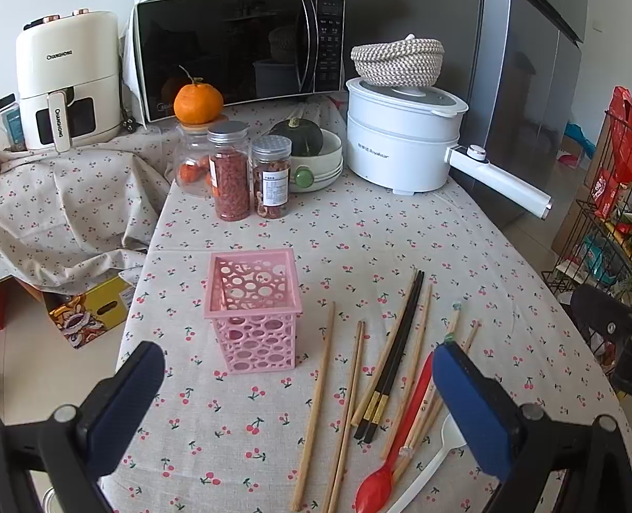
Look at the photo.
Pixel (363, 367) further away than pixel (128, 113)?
No.
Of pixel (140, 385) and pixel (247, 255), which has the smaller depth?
pixel (140, 385)
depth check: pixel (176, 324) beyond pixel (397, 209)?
No.
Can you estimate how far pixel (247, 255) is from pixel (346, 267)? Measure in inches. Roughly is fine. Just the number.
7
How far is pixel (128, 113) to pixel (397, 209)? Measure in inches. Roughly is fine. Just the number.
23
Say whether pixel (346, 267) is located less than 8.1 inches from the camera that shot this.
No.
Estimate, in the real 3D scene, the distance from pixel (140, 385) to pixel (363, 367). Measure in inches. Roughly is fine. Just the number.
10
